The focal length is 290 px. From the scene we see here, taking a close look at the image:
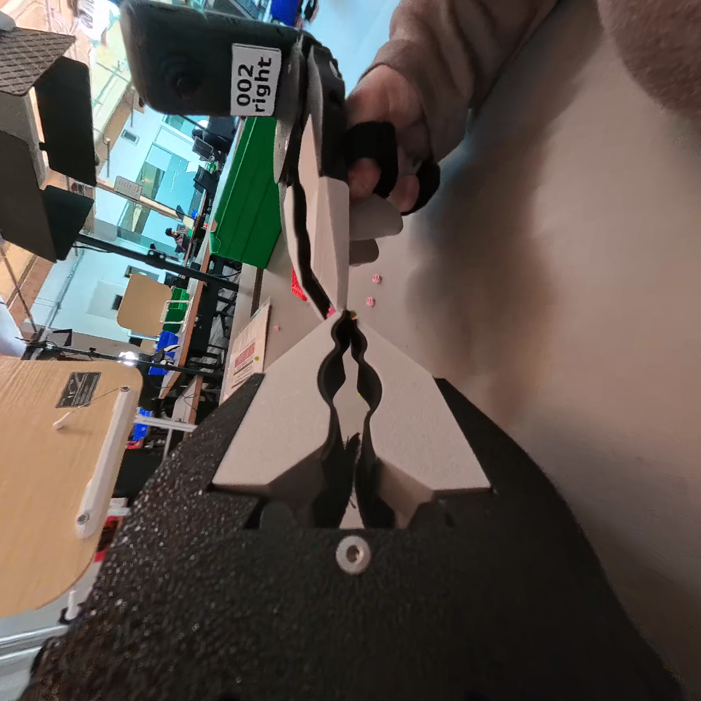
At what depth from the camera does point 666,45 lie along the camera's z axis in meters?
0.091

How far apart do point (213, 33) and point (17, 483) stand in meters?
0.522

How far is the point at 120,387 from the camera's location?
46.7 cm

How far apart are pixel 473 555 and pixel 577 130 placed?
0.688 ft

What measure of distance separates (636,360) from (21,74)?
2.164 feet

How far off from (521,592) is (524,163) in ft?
0.700

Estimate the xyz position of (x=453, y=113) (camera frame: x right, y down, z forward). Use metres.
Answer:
(0.065, -0.150, 0.186)

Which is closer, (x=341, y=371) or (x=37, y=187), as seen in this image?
(x=341, y=371)

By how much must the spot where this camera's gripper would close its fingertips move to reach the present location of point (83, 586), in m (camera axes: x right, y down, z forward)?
(-3.358, 2.987, 3.545)

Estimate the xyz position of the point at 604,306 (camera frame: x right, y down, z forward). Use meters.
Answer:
(0.110, -0.019, 0.127)

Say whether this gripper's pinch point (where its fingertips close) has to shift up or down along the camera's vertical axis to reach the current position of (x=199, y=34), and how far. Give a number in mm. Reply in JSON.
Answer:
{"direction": "up", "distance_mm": 148}

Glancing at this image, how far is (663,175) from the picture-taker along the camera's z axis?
12.2 cm

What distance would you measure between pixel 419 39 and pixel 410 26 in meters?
0.010

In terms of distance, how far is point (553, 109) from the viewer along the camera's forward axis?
0.169 meters

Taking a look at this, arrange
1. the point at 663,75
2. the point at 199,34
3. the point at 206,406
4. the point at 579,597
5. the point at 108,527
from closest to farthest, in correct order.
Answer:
the point at 579,597 < the point at 663,75 < the point at 199,34 < the point at 206,406 < the point at 108,527

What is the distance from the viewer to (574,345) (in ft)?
0.436

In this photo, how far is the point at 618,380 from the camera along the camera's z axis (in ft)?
0.386

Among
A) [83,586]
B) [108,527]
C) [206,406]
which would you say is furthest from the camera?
[83,586]

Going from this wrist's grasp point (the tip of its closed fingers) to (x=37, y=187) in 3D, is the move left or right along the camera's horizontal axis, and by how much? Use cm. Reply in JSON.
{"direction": "left", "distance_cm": 43.9}

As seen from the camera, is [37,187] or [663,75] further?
[37,187]

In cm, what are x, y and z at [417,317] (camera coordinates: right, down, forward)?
(5.0, -2.4, 21.7)

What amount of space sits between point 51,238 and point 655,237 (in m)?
0.732

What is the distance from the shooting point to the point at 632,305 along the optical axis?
0.120m

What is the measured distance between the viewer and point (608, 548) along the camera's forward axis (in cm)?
10.8

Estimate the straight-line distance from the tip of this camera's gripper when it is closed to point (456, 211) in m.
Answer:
0.128

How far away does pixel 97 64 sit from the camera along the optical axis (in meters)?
4.867
